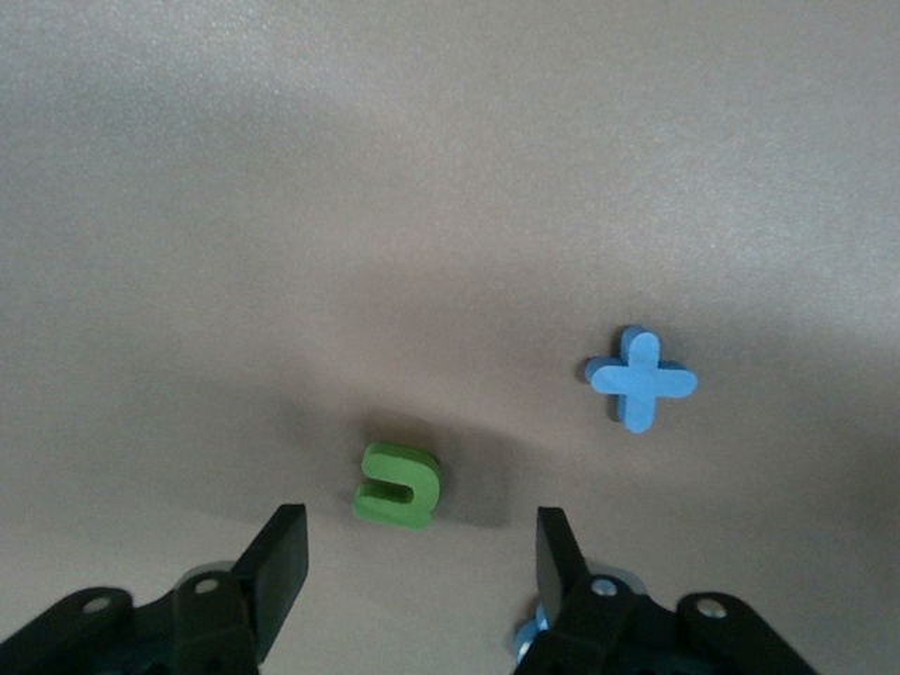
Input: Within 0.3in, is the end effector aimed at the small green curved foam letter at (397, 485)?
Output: no
